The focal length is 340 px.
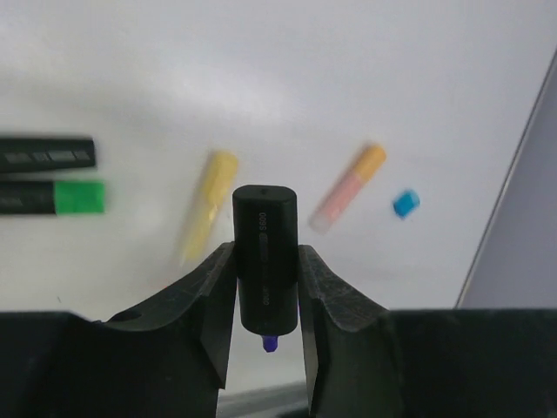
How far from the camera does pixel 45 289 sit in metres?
0.271

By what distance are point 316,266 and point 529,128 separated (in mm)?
599

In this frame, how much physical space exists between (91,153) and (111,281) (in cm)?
11.3

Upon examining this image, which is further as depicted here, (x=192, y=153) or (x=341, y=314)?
(x=192, y=153)

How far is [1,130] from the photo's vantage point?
0.228m

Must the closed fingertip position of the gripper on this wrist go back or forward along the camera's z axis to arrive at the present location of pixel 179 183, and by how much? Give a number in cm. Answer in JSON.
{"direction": "forward", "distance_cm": 14.8}

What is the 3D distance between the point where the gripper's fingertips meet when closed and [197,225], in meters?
0.172

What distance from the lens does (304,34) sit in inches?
12.15

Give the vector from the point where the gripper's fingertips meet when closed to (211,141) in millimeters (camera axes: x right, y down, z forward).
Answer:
(-55, -80, 149)

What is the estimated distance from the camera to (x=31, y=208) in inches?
9.35

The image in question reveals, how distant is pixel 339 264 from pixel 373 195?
0.094 m

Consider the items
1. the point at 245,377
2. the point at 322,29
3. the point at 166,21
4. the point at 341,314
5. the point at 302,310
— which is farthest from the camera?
the point at 245,377

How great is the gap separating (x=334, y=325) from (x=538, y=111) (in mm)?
669

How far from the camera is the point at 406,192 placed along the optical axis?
43.9 cm

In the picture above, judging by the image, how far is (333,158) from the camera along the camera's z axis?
368mm

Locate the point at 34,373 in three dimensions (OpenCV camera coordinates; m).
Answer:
(-0.025, 0.016, 0.034)

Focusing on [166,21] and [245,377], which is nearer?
[166,21]

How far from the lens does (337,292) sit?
0.297 ft

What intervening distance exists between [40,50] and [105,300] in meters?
0.199

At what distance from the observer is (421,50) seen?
1.245 ft

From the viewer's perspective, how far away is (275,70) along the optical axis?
12.06 inches

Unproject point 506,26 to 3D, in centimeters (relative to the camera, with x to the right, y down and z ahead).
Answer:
(29.1, -24.1, 43.4)

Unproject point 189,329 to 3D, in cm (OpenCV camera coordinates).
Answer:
(-2.1, 2.6, 7.7)

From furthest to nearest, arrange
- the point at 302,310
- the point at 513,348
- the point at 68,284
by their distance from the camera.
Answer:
1. the point at 68,284
2. the point at 302,310
3. the point at 513,348

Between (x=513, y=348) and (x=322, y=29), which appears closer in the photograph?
(x=513, y=348)

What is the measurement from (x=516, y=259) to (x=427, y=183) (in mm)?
270

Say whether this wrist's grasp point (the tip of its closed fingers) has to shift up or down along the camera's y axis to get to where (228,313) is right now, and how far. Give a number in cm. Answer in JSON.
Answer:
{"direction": "down", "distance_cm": 2.2}
